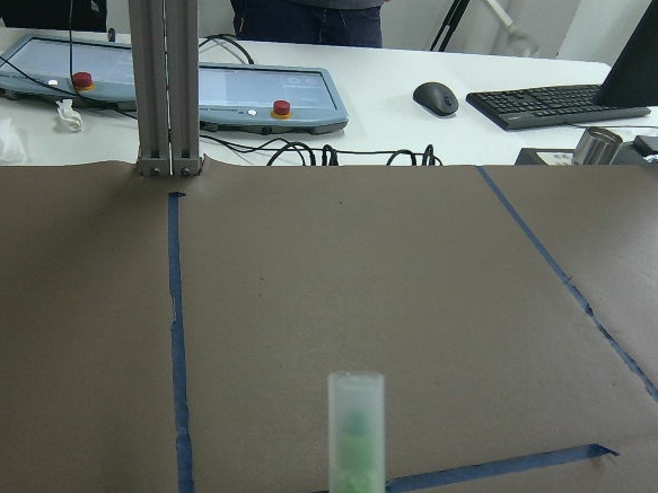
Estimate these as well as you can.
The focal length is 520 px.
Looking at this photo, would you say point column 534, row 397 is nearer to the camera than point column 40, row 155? yes
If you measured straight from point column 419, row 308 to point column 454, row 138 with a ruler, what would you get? about 23.1 inches
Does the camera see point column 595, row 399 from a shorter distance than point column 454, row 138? yes
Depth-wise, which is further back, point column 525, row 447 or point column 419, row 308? point column 419, row 308
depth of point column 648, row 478 about 15.5 inches
